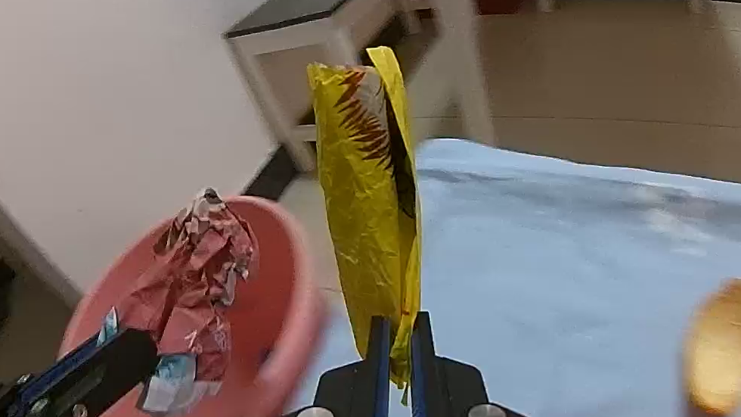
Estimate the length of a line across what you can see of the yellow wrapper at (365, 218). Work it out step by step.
True span ≈ 2.3 cm
Endpoints: (326, 222), (418, 214)
Span in the image = √((418 − 326)² + (222 − 214)²) = 92 px
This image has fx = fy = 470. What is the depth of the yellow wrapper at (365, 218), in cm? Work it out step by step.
Distance from the camera = focal length × true span ÷ span in the image = 470 × 2.3 ÷ 92 = 11.8 cm
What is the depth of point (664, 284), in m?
0.22
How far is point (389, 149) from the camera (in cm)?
11.0
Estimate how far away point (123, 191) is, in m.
0.81
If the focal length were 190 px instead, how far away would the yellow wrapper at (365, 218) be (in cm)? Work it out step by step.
Distance from the camera = focal length × true span ÷ span in the image = 190 × 2.3 ÷ 92 = 4.7 cm
